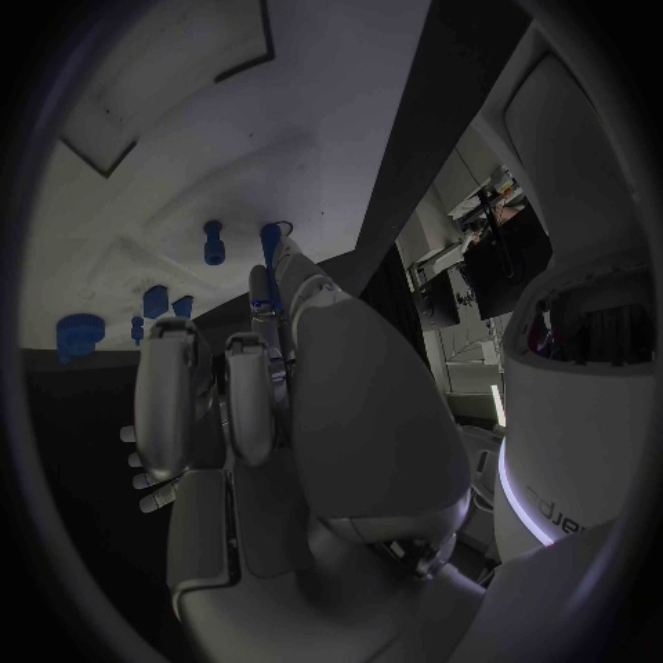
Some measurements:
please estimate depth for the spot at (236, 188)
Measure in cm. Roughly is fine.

8 cm

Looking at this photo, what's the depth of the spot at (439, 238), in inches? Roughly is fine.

49 in

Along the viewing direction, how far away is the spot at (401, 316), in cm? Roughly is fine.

140 cm

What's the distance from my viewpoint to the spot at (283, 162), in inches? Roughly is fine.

3 in

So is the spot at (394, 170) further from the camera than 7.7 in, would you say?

No

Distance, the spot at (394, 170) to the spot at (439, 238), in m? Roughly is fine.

1.48 m

